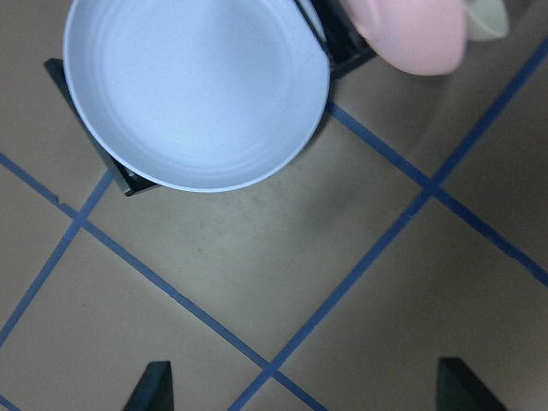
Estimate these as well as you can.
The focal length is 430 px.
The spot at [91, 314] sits 443 millimetres from the camera.
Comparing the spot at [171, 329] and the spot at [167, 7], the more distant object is the spot at [171, 329].
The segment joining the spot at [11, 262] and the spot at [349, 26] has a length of 399 millimetres.
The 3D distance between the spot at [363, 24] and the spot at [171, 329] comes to 329 millimetres.
